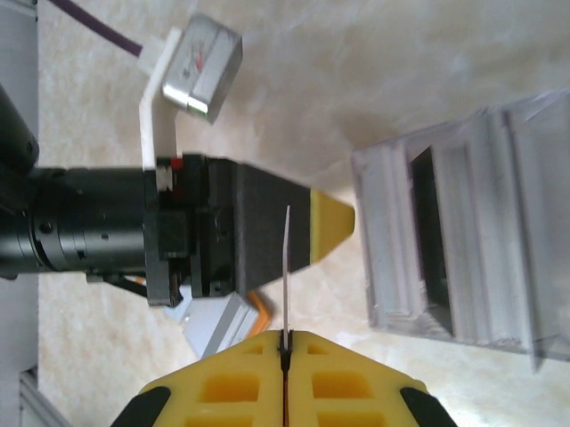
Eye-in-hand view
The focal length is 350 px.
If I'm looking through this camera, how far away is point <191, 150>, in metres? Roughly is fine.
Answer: 0.35 m
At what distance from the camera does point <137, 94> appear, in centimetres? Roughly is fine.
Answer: 41 cm
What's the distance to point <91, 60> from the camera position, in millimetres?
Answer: 474 mm
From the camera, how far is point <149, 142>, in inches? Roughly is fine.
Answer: 6 in
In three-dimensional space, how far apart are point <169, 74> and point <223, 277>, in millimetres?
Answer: 97 mm
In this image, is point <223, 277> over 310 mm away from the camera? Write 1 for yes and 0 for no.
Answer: 0
